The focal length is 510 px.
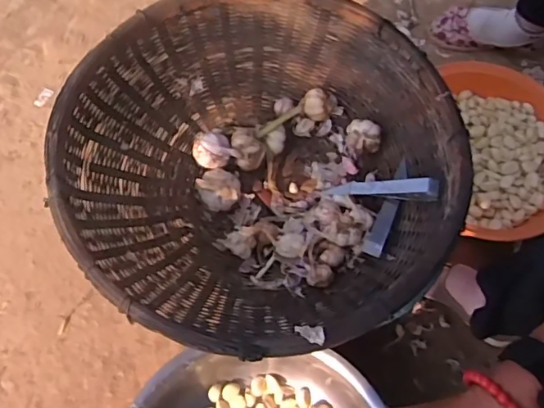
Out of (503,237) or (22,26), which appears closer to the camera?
(503,237)

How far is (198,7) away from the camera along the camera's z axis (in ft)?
2.05

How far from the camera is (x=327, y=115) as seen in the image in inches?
25.58

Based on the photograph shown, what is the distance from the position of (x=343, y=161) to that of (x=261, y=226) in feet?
0.45

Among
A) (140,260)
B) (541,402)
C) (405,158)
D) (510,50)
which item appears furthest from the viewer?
(510,50)

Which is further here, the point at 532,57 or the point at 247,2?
the point at 532,57

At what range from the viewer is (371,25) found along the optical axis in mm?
611

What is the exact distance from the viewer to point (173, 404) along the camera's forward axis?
2.403 feet

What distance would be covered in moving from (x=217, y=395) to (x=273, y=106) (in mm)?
420

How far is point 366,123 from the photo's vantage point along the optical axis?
61.8cm

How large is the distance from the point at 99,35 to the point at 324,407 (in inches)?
37.96

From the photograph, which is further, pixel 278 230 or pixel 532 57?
pixel 532 57

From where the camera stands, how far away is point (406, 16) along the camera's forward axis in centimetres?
106.8

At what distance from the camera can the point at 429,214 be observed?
22.36 inches

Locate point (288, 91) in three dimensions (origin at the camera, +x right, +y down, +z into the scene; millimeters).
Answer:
(22, -150, 685)

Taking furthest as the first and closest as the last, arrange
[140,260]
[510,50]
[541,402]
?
[510,50] → [140,260] → [541,402]

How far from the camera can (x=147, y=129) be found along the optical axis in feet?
2.12

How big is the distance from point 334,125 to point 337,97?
0.120ft

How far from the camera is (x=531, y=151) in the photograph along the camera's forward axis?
0.84 metres

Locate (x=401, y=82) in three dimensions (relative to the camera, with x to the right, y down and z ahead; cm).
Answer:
(15.7, -14.7, 62.3)

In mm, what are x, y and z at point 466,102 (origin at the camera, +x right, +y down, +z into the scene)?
(332, -174, 883)

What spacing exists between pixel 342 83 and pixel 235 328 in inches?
13.44

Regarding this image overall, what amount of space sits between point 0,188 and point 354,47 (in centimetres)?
77.7
